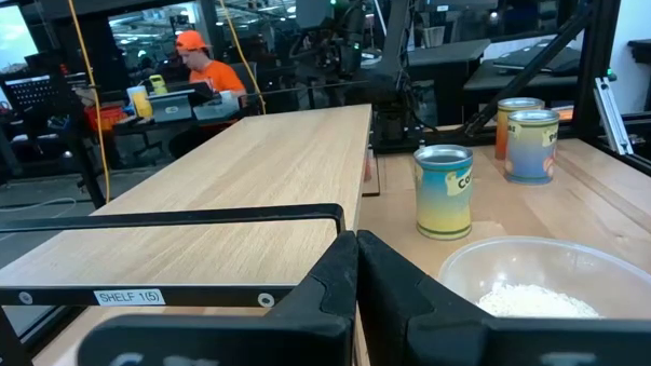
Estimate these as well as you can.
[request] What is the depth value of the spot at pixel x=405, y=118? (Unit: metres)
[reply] 0.73 m
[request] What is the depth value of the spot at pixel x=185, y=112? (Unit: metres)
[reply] 2.04 m
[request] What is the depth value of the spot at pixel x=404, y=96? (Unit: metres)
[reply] 0.69 m
